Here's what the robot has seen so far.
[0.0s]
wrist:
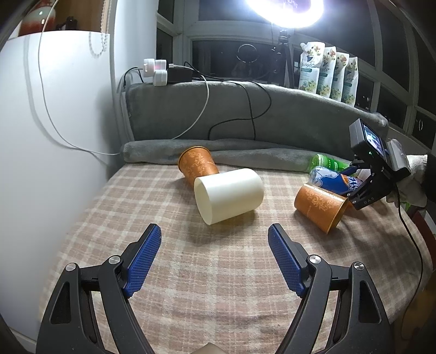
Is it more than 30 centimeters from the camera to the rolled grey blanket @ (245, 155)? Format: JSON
{"estimate": true}
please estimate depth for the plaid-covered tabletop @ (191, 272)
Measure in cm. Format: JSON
{"estimate_cm": 18.9}
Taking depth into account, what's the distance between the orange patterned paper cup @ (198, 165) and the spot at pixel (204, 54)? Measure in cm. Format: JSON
{"estimate_cm": 104.3}
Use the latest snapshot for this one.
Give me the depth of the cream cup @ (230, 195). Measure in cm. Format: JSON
{"estimate_cm": 23.3}
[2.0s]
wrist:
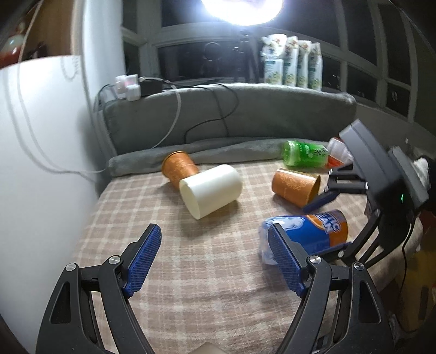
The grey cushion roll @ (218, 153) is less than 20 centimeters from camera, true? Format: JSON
{"estimate": false}
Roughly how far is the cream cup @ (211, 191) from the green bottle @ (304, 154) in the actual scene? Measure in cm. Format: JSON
{"estimate_cm": 26.6}
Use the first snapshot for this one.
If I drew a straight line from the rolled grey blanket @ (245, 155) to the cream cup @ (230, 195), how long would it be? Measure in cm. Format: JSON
{"estimate_cm": 18.4}
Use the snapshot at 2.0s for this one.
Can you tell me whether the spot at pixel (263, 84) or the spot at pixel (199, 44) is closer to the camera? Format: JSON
{"estimate": "spot at pixel (263, 84)"}
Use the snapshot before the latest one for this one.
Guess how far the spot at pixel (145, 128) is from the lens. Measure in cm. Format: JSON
{"estimate_cm": 42.4}
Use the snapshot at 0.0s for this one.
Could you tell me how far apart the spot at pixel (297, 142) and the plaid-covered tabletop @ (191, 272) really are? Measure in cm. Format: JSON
{"estimate_cm": 39.5}
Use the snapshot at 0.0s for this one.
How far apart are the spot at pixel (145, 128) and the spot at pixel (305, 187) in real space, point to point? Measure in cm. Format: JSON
{"estimate_cm": 41.8}
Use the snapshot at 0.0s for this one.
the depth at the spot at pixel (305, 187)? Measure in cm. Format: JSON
{"estimate_cm": 26.1}
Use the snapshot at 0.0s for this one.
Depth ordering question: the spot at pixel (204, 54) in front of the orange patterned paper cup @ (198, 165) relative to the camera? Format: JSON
{"estimate": false}
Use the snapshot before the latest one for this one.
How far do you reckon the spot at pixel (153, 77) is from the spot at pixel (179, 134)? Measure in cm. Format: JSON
{"estimate_cm": 17.0}
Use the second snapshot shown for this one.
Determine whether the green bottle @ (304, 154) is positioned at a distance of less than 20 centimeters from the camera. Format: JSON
{"estimate": false}
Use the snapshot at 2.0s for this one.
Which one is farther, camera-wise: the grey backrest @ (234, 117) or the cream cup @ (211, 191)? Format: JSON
{"estimate": "grey backrest"}
